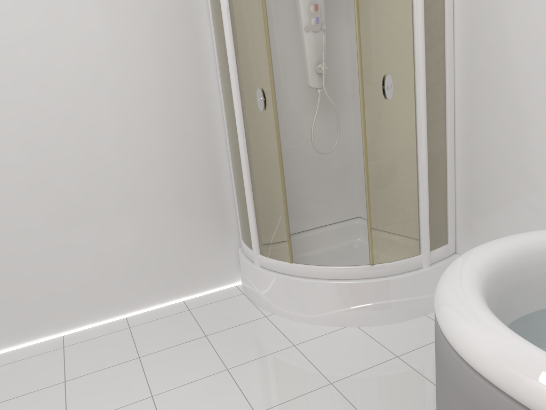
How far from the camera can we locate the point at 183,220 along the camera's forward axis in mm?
2720

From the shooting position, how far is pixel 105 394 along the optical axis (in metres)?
2.01

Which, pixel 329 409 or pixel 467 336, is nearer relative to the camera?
pixel 467 336

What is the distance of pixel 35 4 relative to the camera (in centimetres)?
221

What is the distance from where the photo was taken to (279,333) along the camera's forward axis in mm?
2329

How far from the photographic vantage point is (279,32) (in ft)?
8.88

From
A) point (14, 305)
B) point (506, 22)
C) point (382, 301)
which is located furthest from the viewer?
point (14, 305)

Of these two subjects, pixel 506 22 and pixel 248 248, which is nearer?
pixel 506 22

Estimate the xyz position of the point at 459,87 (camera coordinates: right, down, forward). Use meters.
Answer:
(0.87, -0.54, 2.20)

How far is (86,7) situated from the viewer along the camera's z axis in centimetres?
230

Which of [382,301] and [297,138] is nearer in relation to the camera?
[382,301]

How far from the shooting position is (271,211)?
7.78 ft

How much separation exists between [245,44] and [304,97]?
2.42ft

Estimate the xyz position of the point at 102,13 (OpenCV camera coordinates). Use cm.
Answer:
(-84, -95, 234)

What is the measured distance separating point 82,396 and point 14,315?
2.36 feet

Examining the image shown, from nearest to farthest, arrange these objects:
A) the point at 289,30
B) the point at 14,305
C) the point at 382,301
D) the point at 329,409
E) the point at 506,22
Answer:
the point at 329,409
the point at 506,22
the point at 382,301
the point at 14,305
the point at 289,30

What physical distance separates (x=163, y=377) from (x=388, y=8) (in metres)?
1.85

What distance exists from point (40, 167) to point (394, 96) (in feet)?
5.71

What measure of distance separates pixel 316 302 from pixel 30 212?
1.50 m

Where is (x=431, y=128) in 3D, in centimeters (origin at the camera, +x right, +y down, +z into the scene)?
(73, -35, 218)

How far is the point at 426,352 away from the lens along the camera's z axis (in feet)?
6.73

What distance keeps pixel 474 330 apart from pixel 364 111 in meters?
1.23

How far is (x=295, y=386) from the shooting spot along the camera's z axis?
193cm
